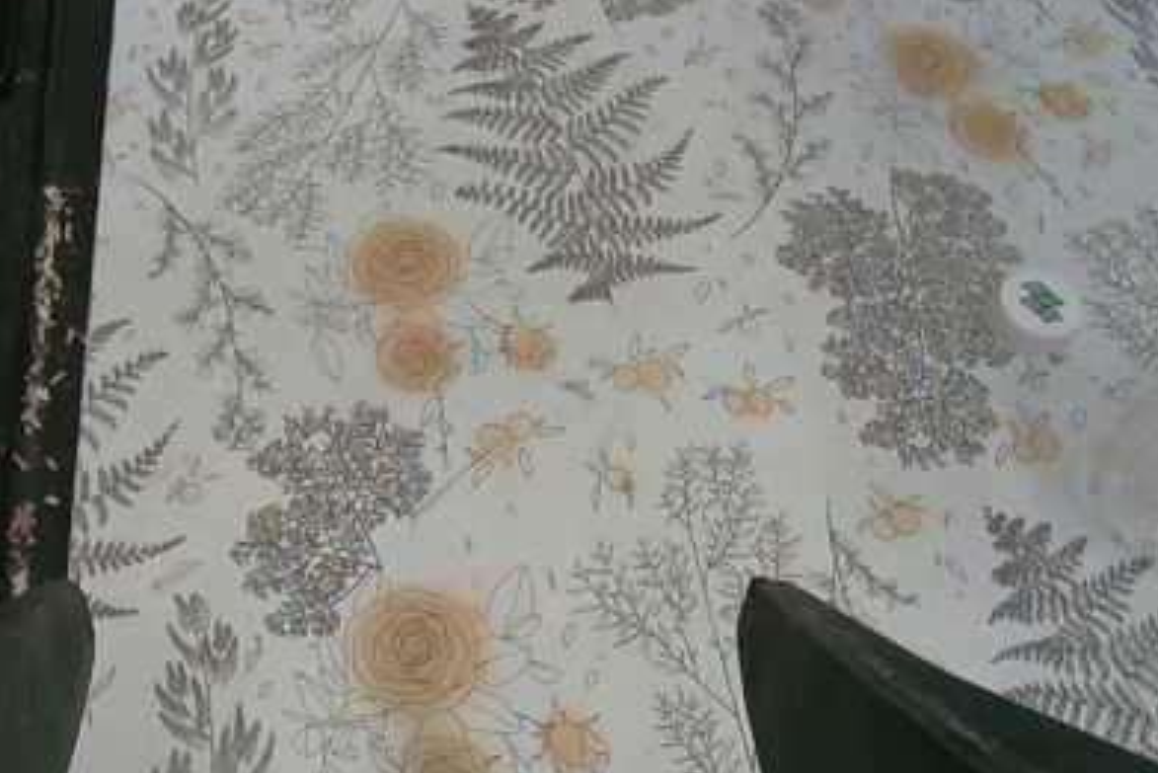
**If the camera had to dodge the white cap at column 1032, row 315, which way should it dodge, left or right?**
left

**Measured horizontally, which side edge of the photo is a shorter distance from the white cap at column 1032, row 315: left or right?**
right

